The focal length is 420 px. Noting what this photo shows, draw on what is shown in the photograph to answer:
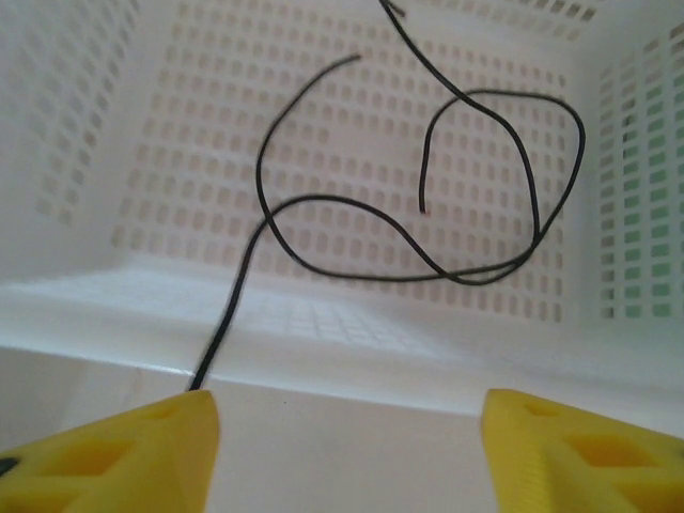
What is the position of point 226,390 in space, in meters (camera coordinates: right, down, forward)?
(-0.059, 0.068, 0.213)

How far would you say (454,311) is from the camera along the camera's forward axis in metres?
0.235

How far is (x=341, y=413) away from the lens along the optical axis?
8.60 inches

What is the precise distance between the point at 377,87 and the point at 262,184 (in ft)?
0.306

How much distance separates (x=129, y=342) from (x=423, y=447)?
0.166 meters

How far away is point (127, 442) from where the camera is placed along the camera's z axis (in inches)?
2.78

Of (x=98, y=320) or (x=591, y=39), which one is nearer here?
(x=98, y=320)

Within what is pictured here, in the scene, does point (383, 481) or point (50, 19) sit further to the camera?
point (383, 481)

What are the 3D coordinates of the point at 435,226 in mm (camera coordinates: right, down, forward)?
(53, -17, 240)

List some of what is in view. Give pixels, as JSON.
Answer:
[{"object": "black cable", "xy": [423, 192]}]

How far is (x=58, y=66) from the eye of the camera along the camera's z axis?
181 mm

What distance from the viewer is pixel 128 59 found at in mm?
223

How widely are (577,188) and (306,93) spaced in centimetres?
17.4

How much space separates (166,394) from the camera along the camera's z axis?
20.8cm

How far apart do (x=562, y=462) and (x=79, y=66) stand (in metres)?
0.234

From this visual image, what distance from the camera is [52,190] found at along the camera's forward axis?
183 millimetres

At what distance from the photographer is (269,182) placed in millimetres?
231

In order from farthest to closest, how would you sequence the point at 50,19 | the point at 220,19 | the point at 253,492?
1. the point at 220,19
2. the point at 253,492
3. the point at 50,19
